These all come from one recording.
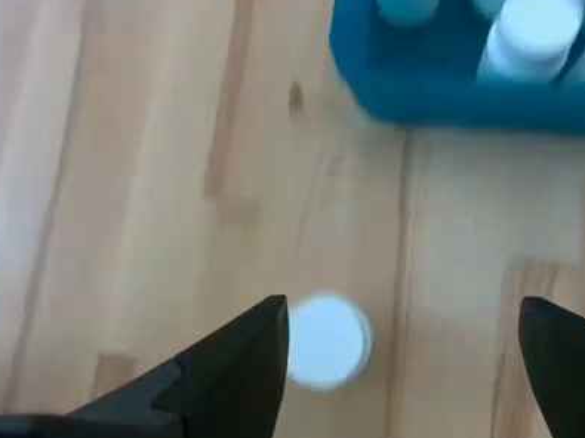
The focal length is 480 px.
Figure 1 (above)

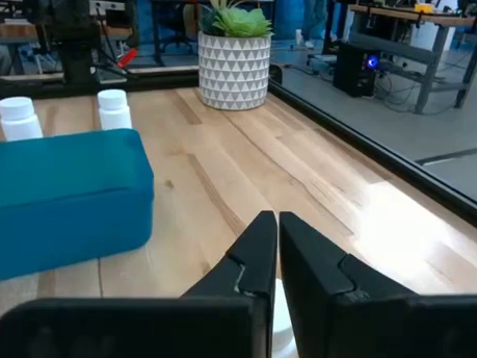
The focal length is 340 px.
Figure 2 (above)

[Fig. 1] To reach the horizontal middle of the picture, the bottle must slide left.
